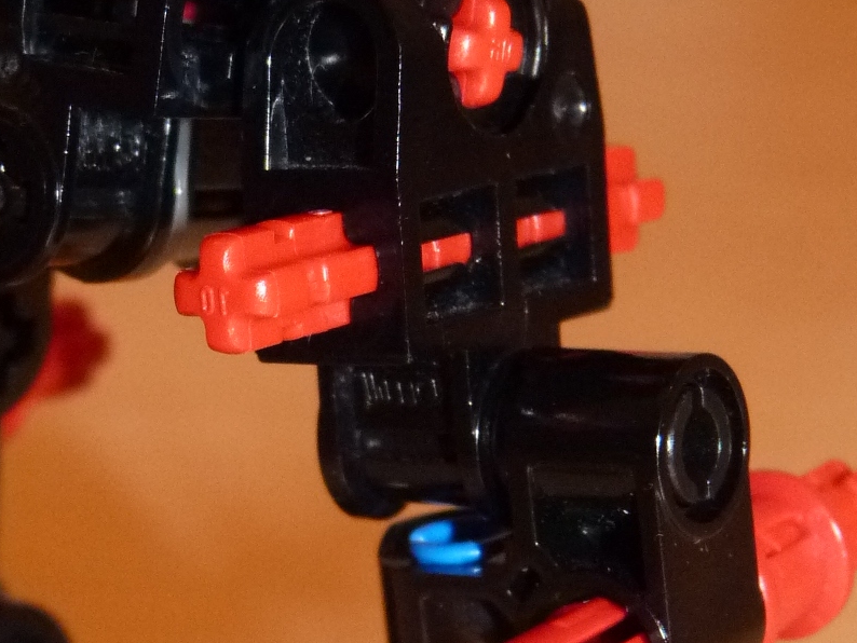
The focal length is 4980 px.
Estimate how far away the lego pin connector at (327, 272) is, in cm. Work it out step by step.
Edges: (175, 305), (662, 183)
Physical size ≈ 2.1 cm
Size in pixels = √((662 − 175)² + (305 − 183)²) = 502 px
Depth = focal length × physical size ÷ size in pixels = 4980 × 2.1 ÷ 502 = 20.8 cm
